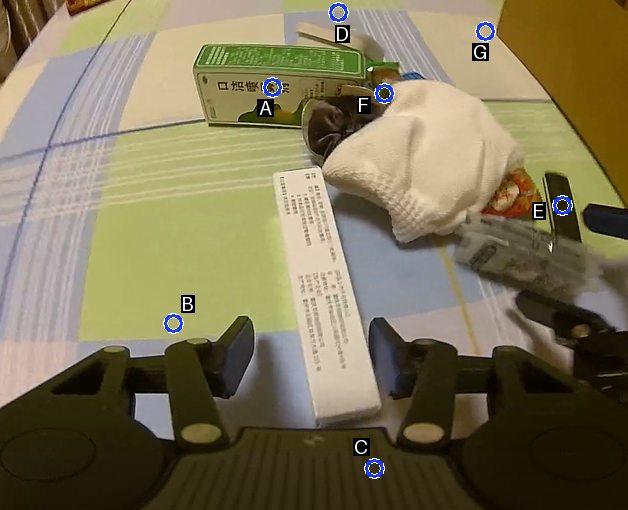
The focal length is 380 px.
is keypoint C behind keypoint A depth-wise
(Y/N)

N

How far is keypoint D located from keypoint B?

0.366 metres

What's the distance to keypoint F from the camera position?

0.228 metres

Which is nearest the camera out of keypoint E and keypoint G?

Keypoint E

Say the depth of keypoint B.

0.193 metres

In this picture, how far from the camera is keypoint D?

0.364 metres

